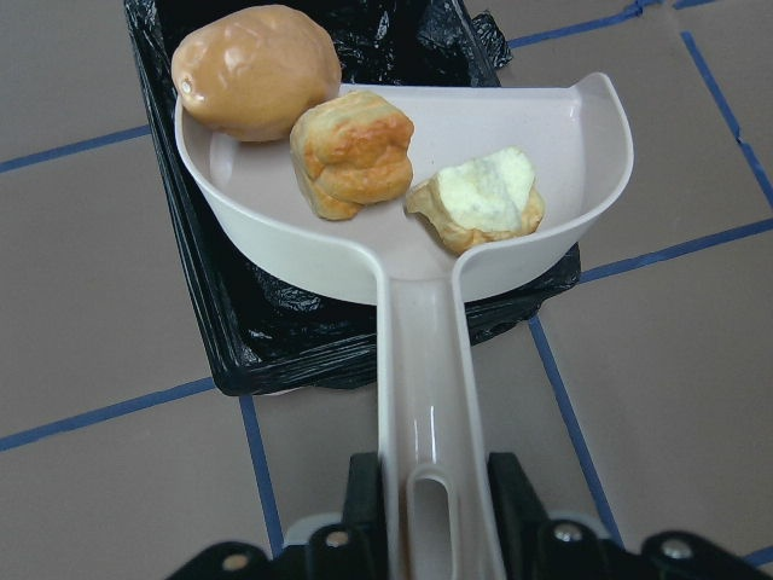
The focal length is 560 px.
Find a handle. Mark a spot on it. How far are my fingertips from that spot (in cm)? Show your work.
Where the fingertips would meet: at (433, 493), depth ≈ 16.0 cm
Handle: at (428, 528), depth ≈ 11.7 cm
Forward = object depth − fingertip depth = 11.7 − 16.0 = -4.3 cm
Right of the fingertips ≈ -0.4 cm
Down from the fingertips ≈ -0.8 cm
Distance = √(forward² + right² + down²) = √((-4.3)² + (-0.4)² + (-0.8)²) = 4.4 cm
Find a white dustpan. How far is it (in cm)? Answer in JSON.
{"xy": [406, 286], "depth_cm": 18.1}
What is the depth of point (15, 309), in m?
0.452
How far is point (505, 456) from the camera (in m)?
0.138
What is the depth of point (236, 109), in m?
0.238
